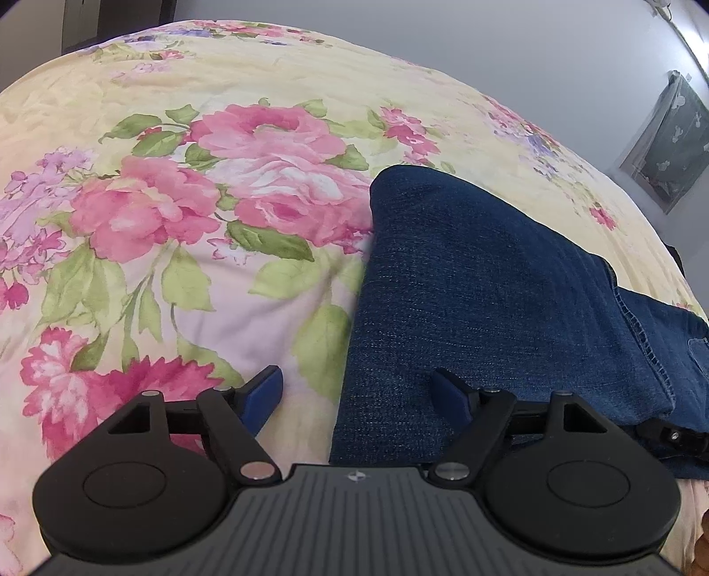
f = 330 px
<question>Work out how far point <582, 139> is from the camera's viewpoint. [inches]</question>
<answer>68.0 in</answer>
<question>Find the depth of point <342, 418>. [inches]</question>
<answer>5.5 in</answer>
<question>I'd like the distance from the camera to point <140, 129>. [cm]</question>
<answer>22.5 cm</answer>
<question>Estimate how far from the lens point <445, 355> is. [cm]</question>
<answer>15.8 cm</answer>
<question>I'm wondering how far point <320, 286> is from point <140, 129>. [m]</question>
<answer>0.232 m</answer>
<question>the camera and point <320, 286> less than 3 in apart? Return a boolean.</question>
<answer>false</answer>
